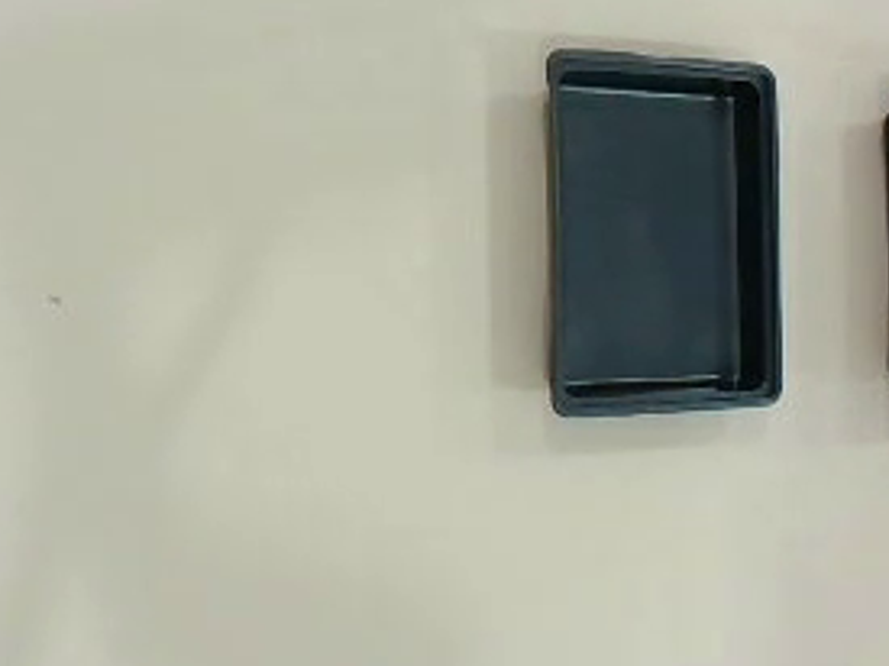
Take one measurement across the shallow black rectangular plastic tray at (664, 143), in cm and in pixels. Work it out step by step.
Real size ≈ 12.9 cm
Opposite edges: (552, 234), (779, 232)
Apparent size = √((779 − 552)² + (234 − 232)²) = 227 px
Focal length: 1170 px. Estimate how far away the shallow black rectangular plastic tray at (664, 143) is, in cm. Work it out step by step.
Depth = focal length × real size / apparent size = 1170 × 12.9 / 227 = 66.5 cm
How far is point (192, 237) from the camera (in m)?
0.561
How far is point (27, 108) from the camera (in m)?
0.531
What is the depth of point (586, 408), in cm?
60.0
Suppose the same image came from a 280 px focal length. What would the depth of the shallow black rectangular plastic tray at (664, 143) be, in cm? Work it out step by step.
Depth = focal length × real size / apparent size = 280 × 12.9 / 227 = 15.9 cm
